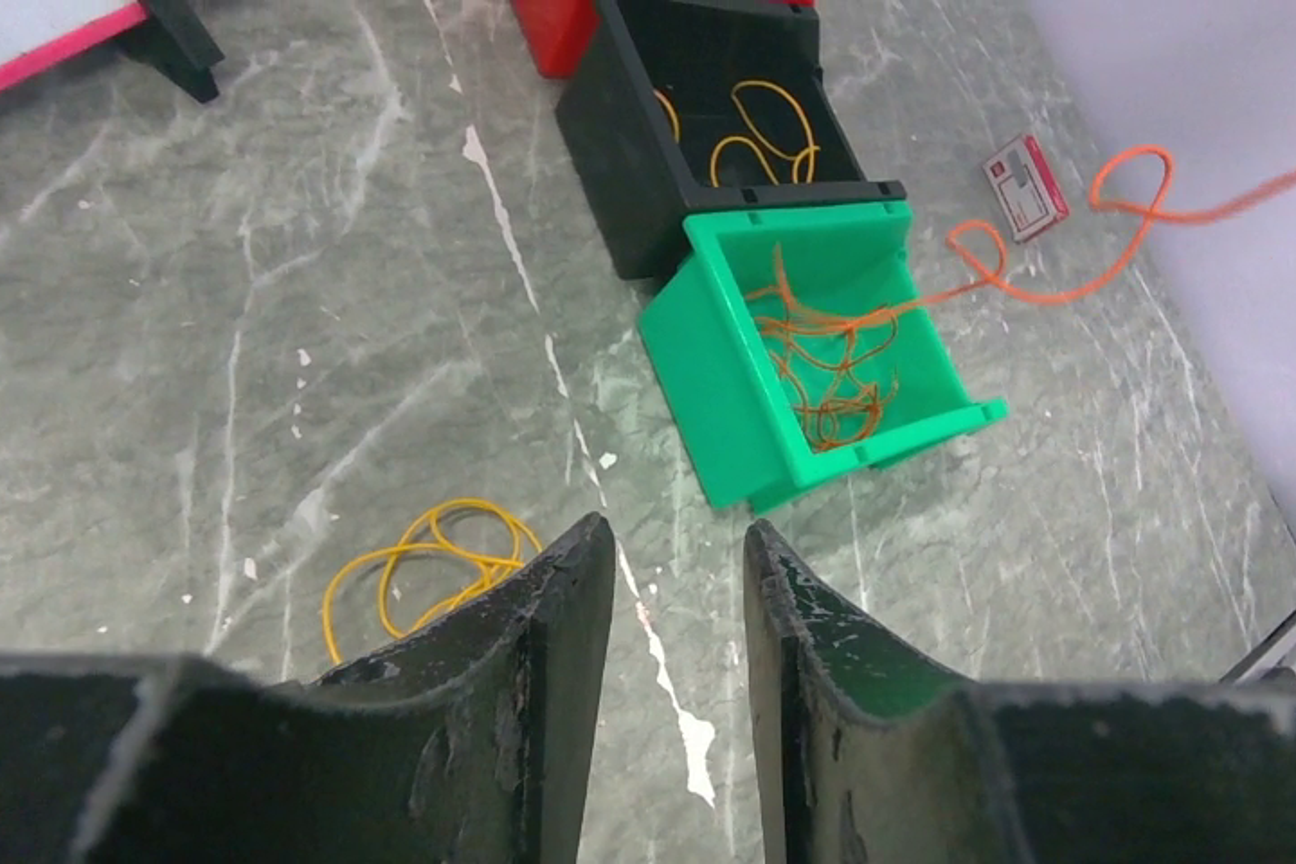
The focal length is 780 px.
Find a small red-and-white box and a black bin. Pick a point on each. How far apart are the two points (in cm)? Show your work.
Small red-and-white box: pixel (1021, 179), depth ≈ 57.8 cm
Black bin: pixel (670, 45), depth ≈ 38.4 cm
Gap in the image plane ≈ 25.3 cm
Depth gap = 57.8 − 38.4 = 19.4 cm
Distance = √(gap in the image plane² + depth gap²) = √(25.3² + 19.4²) = 31.9 cm
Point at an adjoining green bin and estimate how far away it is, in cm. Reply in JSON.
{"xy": [841, 242], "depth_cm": 38.5}
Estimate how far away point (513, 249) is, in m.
0.36
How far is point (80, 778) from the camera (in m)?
0.03
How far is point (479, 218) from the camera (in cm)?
35.8
